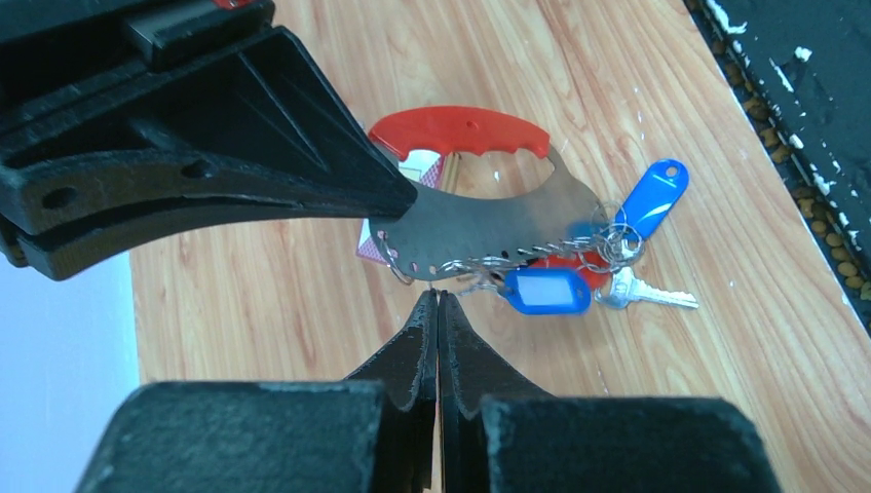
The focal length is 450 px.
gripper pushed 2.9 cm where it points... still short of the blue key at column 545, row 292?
no
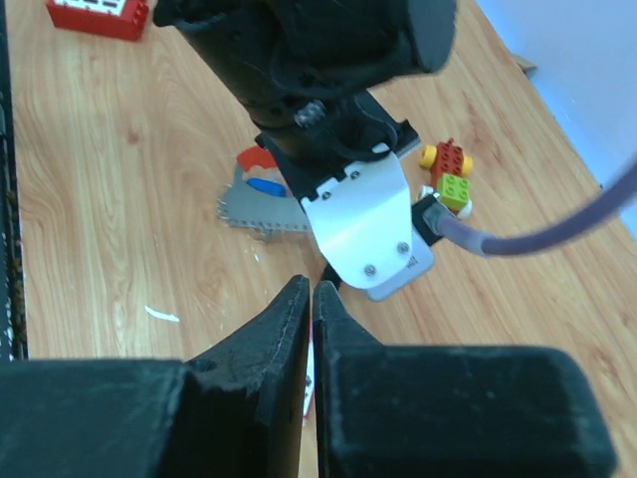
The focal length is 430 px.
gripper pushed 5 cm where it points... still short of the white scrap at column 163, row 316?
yes
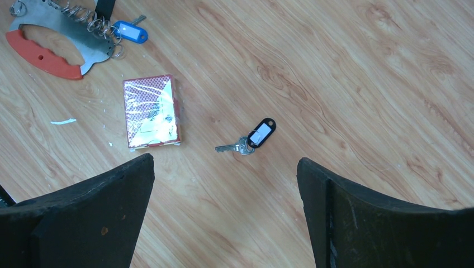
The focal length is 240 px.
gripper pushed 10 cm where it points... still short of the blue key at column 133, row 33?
yes
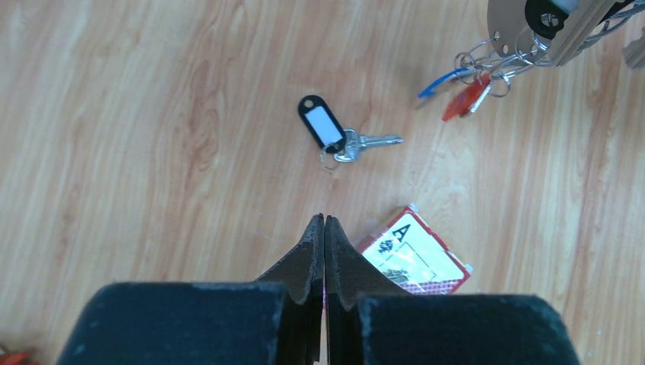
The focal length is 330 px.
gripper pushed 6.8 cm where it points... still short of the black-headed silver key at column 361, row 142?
yes
